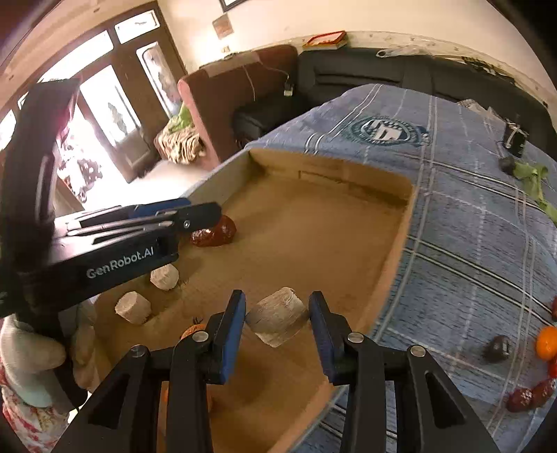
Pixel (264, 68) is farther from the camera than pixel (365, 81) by twenty-three centimetres.
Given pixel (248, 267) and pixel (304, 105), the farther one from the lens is pixel (304, 105).
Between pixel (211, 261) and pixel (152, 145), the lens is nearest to pixel (211, 261).
